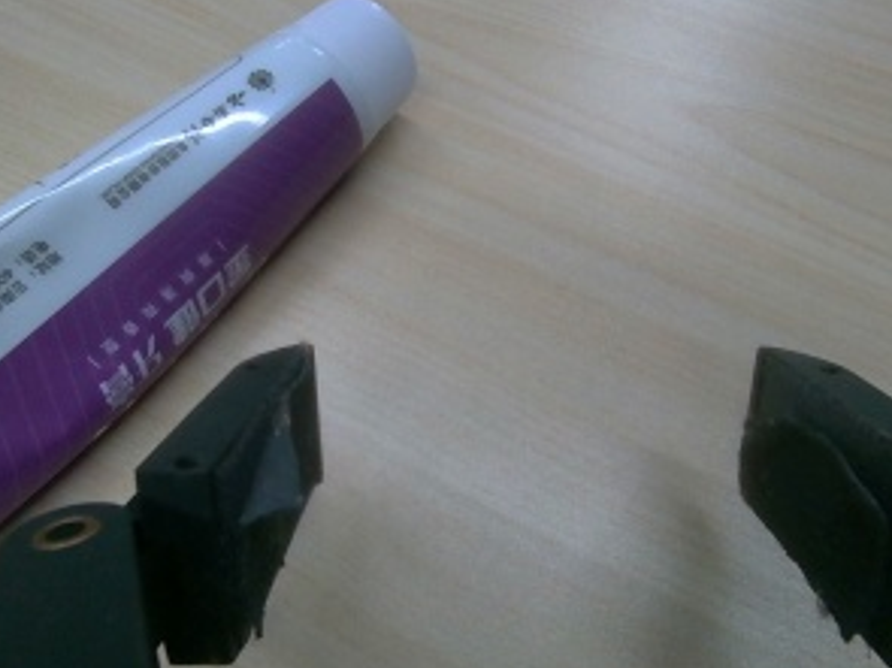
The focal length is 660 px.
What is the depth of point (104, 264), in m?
0.111
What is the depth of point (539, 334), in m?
0.135
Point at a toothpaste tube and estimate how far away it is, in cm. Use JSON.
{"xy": [116, 282], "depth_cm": 11.2}
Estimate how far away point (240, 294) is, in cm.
13.8
